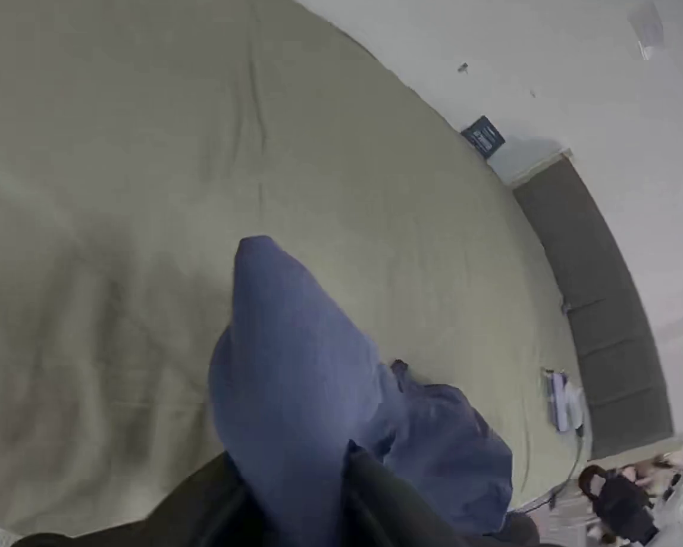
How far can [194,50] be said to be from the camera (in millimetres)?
348

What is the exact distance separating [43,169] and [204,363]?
196mm

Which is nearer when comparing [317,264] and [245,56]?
[317,264]

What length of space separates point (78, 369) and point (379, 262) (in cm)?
32.6

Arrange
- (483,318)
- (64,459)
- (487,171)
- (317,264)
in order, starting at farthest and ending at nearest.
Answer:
(487,171), (483,318), (317,264), (64,459)

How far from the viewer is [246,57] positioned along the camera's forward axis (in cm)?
41.8

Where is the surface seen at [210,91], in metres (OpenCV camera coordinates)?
(-0.144, -0.211, 0.333)

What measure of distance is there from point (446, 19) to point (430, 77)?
224mm

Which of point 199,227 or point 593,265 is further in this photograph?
point 593,265

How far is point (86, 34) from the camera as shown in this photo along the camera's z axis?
0.244m

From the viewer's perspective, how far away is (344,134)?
0.491m

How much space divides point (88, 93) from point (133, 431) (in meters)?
0.295

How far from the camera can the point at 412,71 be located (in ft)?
3.388

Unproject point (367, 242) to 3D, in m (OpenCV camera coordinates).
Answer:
(0.032, -0.037, 0.400)

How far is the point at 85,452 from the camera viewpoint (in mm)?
141

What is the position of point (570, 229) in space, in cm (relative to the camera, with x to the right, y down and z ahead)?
(86.2, -17.2, 108.9)

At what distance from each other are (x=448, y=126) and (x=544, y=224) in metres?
0.534

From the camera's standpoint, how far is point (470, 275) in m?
0.579

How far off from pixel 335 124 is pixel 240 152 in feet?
0.719

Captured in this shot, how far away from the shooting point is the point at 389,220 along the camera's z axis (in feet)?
1.514

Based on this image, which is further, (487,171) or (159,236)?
(487,171)

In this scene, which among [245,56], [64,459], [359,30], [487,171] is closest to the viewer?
[64,459]

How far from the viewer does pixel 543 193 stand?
1.235 m
